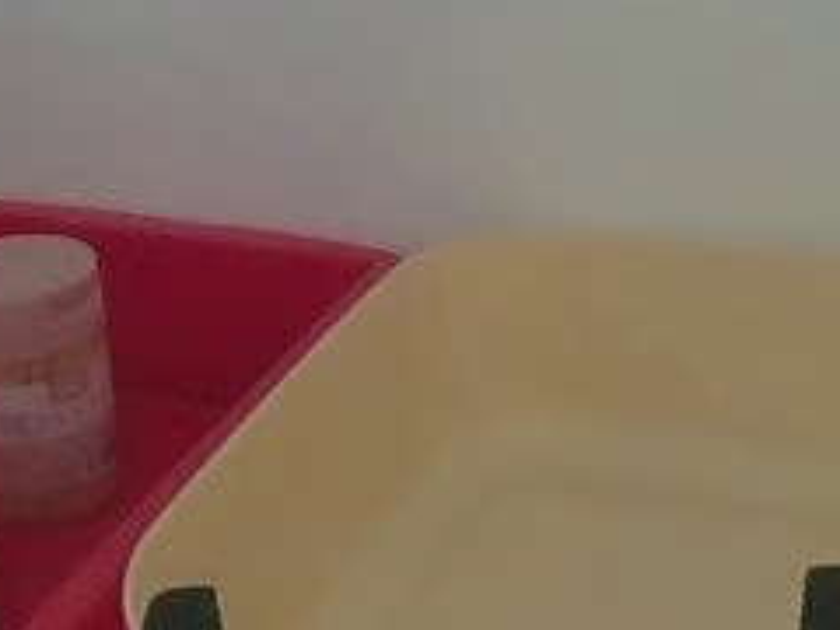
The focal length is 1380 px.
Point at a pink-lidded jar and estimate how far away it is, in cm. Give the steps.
Position in the image: (19, 299)
Edge pixels: (8, 240), (54, 516)
Apparent size = √((54 - 8)² + (516 - 240)²) = 280 px
True size ≈ 8.7 cm
Distance from the camera = focal length × true size / apparent size = 1380 × 8.7 / 280 = 42.9 cm
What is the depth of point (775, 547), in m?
0.427
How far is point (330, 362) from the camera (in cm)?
38.4
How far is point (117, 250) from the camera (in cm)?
48.4
